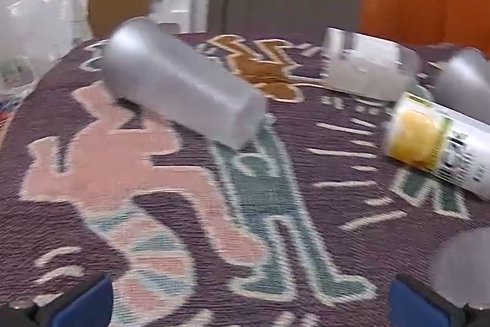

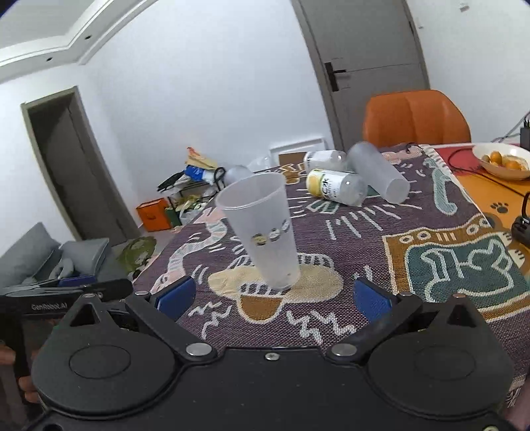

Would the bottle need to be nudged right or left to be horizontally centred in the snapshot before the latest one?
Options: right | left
left
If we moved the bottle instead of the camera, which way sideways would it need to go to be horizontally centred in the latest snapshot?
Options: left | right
left
